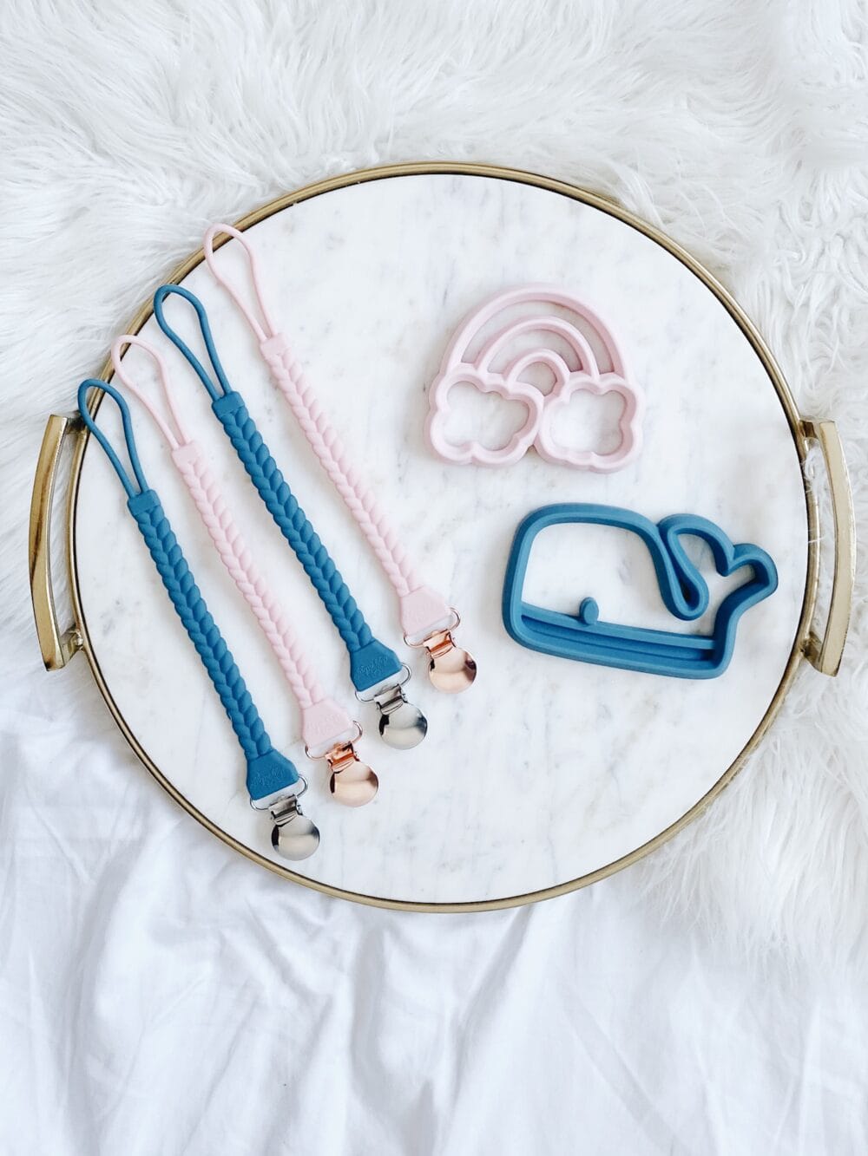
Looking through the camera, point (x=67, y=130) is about sixty-eight centimetres away.
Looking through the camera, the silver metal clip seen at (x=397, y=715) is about sixty-eight centimetres away.
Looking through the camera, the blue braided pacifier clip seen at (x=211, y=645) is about sixty-seven centimetres away.
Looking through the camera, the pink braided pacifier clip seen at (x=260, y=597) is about sixty-seven centimetres away.
